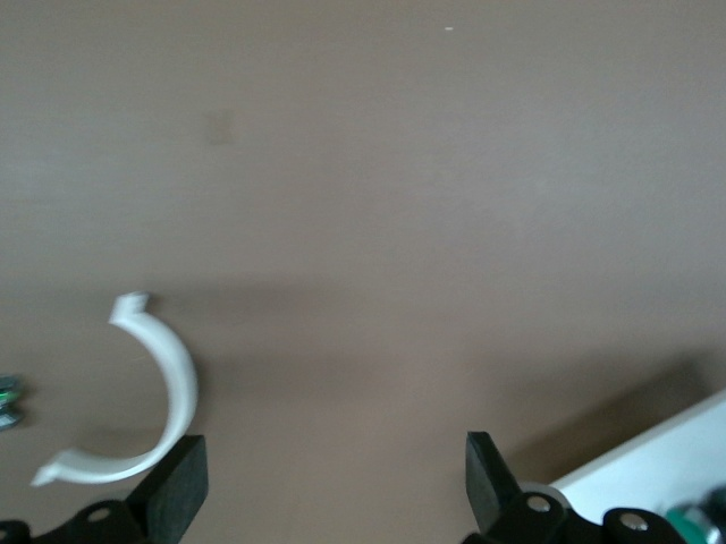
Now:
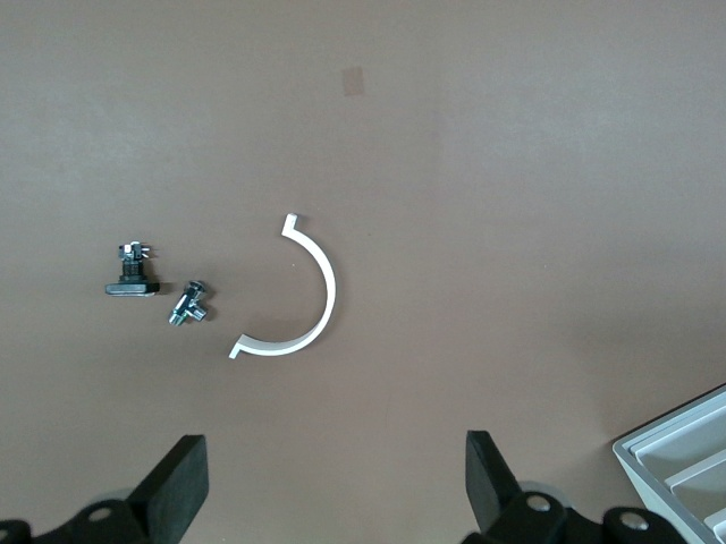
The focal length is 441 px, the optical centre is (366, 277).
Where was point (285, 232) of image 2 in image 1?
[124, 317]
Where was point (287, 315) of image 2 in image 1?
[131, 424]
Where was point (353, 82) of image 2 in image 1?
[220, 127]
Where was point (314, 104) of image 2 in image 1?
[170, 154]
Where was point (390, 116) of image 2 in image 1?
[268, 172]
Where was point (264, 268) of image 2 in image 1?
[102, 360]
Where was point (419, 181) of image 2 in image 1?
[305, 257]
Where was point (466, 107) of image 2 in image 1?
[367, 165]
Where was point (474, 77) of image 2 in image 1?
[377, 128]
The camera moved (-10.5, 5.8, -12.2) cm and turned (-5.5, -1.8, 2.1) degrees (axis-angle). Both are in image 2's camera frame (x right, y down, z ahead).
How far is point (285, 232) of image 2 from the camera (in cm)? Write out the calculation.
Match in image 1: (124, 317)
Lens distortion: small
Without the rotation = (124, 317) rotated by (5.5, 1.8, -2.1) degrees = (144, 283)
Shift in x = 144 - 285 = -141 px
Pixels from centre = 144 - 366 = -222 px
Depth = (focal length · move right - pixels from centre · move ahead) / shift = (441 · (-10.5) - (-222) · (-12.2)) / (-141) = (-4630.5 - 2708.4) / (-141) = -7338.9 / (-141) = 52.0 cm
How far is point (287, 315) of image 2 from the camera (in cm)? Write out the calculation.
Match in image 1: (131, 424)
Lens distortion: small
Without the rotation = (131, 424) rotated by (5.5, 1.8, -2.1) degrees = (159, 384)
Shift in x = 159 - 287 = -128 px
Pixels from centre = 159 - 366 = -207 px
Depth = (focal length · move right - pixels from centre · move ahead) / shift = (441 · (-10.5) - (-207) · (-12.2)) / (-128) = (-4630.5 - 2525.4) / (-128) = -7155.9 / (-128) = 55.9 cm
